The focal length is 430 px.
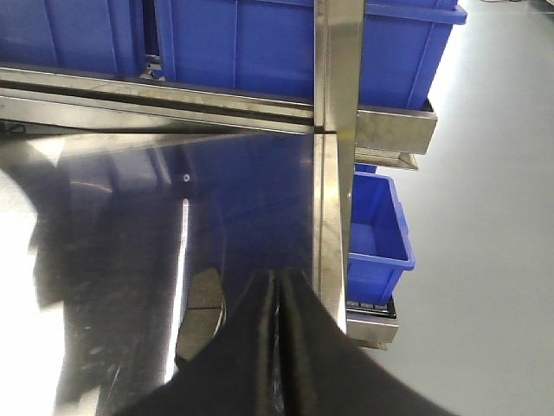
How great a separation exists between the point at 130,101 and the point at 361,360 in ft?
2.278

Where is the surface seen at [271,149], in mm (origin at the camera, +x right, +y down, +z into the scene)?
(-8, -66, 620)

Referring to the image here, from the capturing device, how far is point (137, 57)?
712mm

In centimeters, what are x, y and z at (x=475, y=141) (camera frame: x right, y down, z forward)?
(100.1, -26.6, 216.4)

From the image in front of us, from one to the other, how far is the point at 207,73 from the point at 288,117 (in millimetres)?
156

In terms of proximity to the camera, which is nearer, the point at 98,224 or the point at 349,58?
the point at 98,224

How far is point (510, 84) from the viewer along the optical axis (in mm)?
2658

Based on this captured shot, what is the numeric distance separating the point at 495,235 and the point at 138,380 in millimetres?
1582

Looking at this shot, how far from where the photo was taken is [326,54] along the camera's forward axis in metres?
0.579

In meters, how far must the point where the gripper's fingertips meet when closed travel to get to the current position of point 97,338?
0.316

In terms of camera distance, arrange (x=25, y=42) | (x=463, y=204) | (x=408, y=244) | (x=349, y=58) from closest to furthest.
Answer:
(x=349, y=58), (x=25, y=42), (x=408, y=244), (x=463, y=204)

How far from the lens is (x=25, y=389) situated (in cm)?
34.2

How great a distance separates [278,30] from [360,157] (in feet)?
0.817

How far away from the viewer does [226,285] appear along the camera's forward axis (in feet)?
1.366

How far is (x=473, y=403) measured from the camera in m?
1.125

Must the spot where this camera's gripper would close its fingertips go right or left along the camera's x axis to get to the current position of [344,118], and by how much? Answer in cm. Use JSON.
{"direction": "right", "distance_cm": 10.1}

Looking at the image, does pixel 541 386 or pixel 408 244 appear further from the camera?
pixel 541 386

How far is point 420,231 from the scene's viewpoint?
5.422ft

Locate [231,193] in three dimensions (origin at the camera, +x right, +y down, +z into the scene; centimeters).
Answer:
(-5.7, -0.1, 53.9)

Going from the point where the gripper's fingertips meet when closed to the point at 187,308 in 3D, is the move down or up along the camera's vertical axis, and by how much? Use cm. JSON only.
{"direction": "down", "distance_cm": 7.2}

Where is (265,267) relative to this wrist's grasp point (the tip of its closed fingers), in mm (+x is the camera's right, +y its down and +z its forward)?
(-12, 45, 316)

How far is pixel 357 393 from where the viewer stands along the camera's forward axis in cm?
6.3

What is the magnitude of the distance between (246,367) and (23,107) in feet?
2.446

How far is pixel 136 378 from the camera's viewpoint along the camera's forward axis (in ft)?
1.133

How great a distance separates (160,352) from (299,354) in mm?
321

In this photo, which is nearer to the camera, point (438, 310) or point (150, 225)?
point (150, 225)

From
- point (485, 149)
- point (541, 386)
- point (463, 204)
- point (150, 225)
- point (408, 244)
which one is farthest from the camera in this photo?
point (485, 149)
